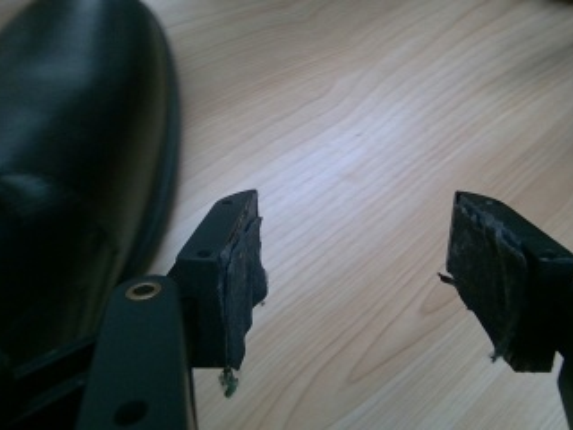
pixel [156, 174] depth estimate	188 millimeters
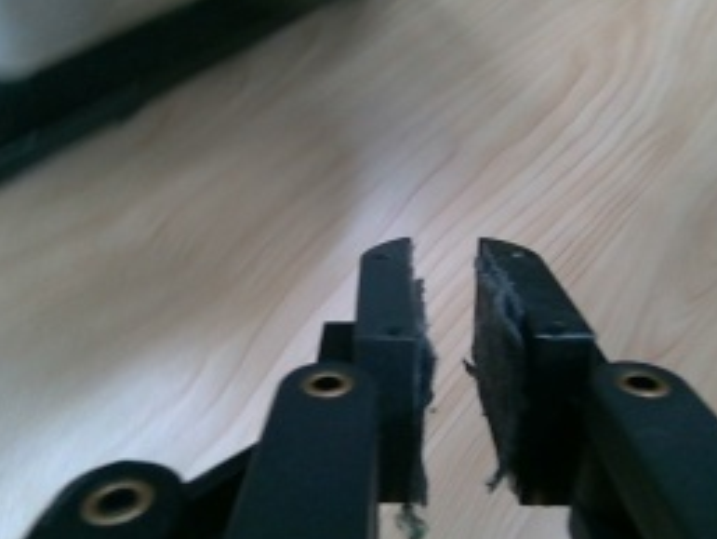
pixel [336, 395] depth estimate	72 millimeters
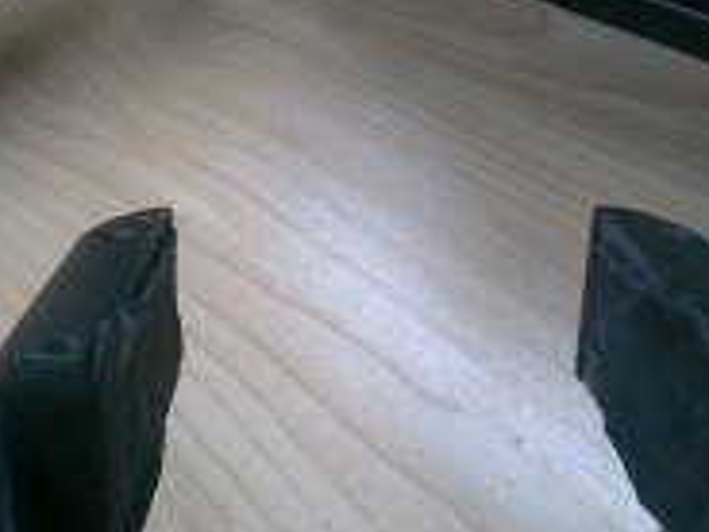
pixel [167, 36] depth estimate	256 millimeters
